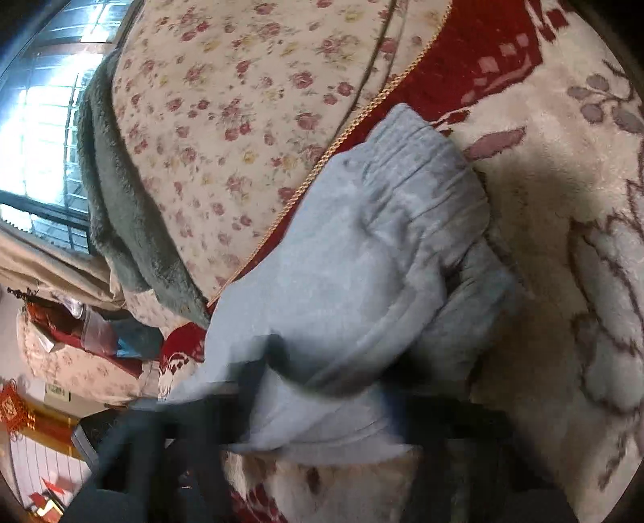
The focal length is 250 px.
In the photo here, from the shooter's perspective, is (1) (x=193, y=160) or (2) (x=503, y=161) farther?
(1) (x=193, y=160)

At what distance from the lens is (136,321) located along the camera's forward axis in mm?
981

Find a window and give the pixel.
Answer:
[44, 121]

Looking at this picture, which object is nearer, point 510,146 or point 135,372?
point 510,146

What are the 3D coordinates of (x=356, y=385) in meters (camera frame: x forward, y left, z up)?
(0.095, -0.016, -0.045)

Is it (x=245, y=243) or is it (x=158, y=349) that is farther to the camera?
(x=158, y=349)

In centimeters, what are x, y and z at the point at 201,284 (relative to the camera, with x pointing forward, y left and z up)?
(53.2, 27.3, -1.7)

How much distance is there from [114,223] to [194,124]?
0.36m

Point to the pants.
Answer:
(362, 250)

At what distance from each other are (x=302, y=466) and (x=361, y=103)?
1.276ft

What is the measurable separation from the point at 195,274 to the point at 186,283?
0.04 metres

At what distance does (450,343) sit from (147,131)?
53.8 cm

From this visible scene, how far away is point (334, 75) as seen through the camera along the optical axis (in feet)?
0.75

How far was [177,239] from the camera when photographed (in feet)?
1.62

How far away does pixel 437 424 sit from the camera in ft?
0.20

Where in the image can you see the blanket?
(564, 241)

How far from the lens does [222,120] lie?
0.997 feet

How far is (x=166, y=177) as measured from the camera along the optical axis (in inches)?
15.27

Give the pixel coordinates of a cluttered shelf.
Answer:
[60, 346]

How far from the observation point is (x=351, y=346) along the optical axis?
0.302ft

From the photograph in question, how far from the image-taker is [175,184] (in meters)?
0.40
